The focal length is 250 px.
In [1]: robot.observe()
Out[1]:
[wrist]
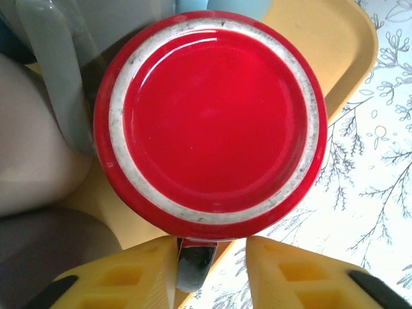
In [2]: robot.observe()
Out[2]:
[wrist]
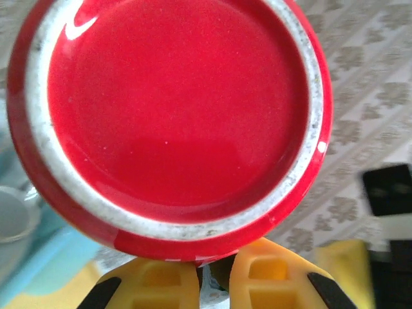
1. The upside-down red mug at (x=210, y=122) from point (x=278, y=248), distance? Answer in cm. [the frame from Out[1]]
~4.6 centimeters.
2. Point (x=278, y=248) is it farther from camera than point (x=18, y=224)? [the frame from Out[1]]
No.
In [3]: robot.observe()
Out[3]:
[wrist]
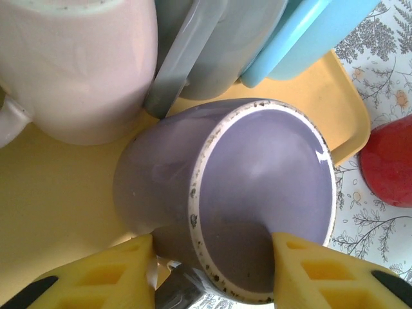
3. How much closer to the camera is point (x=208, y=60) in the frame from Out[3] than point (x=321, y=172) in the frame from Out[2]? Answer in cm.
49.1 centimeters.
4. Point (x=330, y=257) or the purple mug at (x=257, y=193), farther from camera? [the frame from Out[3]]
The purple mug at (x=257, y=193).
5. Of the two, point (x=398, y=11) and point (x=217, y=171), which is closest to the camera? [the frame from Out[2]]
Point (x=217, y=171).
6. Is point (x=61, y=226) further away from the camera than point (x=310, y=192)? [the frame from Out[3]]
Yes.
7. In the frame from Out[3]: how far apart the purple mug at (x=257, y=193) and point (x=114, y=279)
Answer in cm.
~5.6 centimeters.
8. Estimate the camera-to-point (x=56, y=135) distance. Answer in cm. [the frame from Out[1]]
~11.0 centimeters.
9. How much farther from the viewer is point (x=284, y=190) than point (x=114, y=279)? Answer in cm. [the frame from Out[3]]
~3.8 centimeters.
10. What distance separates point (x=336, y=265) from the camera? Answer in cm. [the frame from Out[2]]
~15.4 centimeters.
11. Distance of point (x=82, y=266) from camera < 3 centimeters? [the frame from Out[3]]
No.
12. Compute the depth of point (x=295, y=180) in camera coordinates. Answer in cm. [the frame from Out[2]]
~6.4 centimeters.
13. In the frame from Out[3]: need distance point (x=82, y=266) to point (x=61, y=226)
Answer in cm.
~9.3 centimeters.
